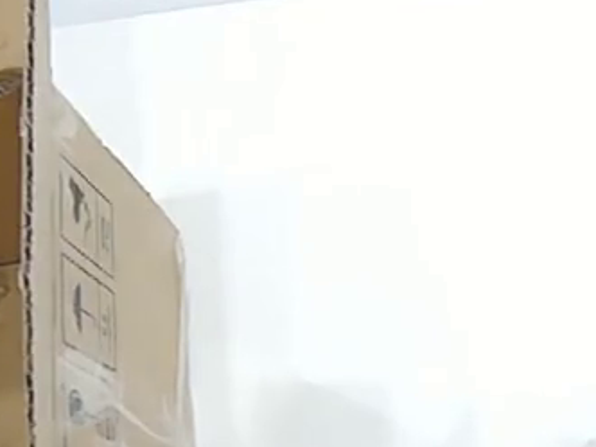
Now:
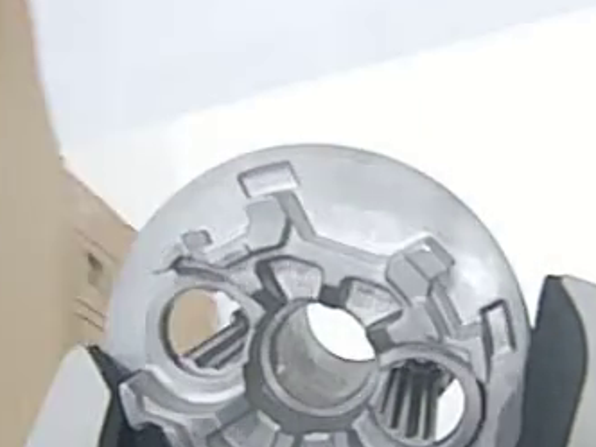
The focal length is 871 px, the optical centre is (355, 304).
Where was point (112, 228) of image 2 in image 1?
[96, 154]
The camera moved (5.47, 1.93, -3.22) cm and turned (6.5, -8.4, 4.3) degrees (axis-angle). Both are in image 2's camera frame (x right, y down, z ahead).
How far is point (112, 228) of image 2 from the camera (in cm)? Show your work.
Match in image 1: (96, 154)
Lens distortion: small
Corrected for the turn = (96, 154) rotated by (-6.5, 8.4, -4.3) degrees = (226, 272)
Shift in x = 226 − 112 = 114 px
Pixels from centre = 226 − 355 = -129 px
Depth = (focal length × move right − pixels from centre × move ahead) / shift = (871 × 5.47 − (-129) × (-3.22)) / 114 = (4764.37 − 415.38) / 114 = 4348.99 / 114 = 38.1 cm
